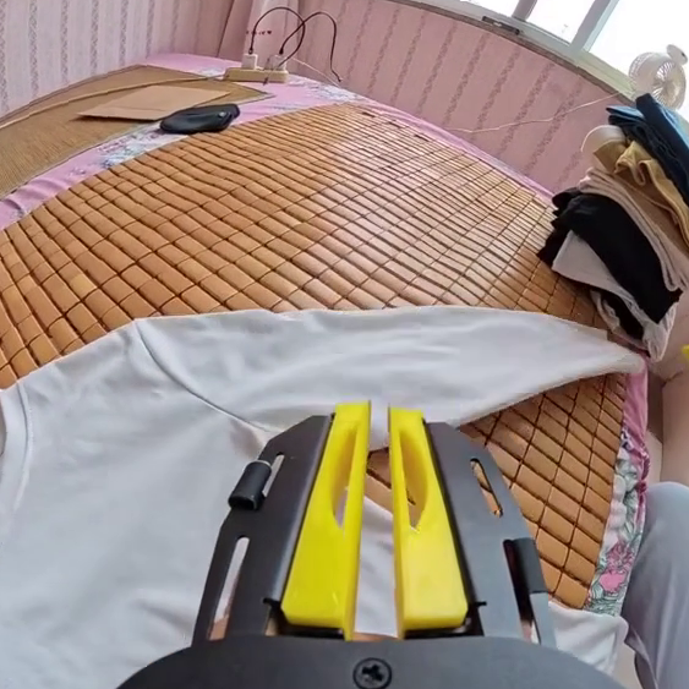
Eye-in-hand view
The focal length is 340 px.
Query: what's the real distance the point at (592, 249) to the point at (486, 584)
[centimeters] Number only.
Result: 60.4
Query: What depth does the camera see the point at (632, 383) at? [centimeters] Number only.
Result: 41.6
Query: How far into the scene is the point at (592, 249), counting from the camera? [centimeters] Number only.
Result: 47.3
Query: Please report the distance between the lens and the point at (420, 96). [centimeters] Number only.
Result: 132.8
Query: Am I right that the point at (486, 584) is closer to the camera than the point at (521, 134), or not?
Result: Yes.
Query: How far away from the viewer does the point at (529, 468) sit? [centimeters] Number only.
Result: 29.8
Query: What's the distance to the point at (164, 230) from the camera position? [centimeters] Number only.
Result: 41.9
Query: how far away is the point at (164, 230) from the point at (529, 468)
[centimeters] Number only.
Result: 51.9
